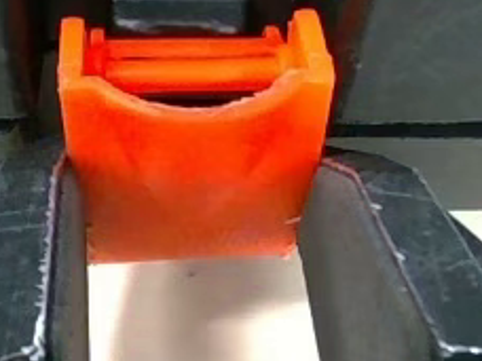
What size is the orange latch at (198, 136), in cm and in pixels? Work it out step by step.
True size: about 2.6 cm
Endpoints: (66, 141), (323, 132)
Size in pixels = sqrt((323 - 66)^2 + (141 - 132)^2) = 257 px
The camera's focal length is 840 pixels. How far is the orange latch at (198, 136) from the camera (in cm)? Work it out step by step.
Depth = focal length * true size / size in pixels = 840 * 2.6 / 257 = 8.5 cm
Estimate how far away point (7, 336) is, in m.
0.06
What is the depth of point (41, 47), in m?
0.09
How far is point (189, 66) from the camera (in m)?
0.09
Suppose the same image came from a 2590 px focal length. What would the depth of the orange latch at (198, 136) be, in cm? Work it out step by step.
Depth = focal length * true size / size in pixels = 2590 * 2.6 / 257 = 26.2 cm
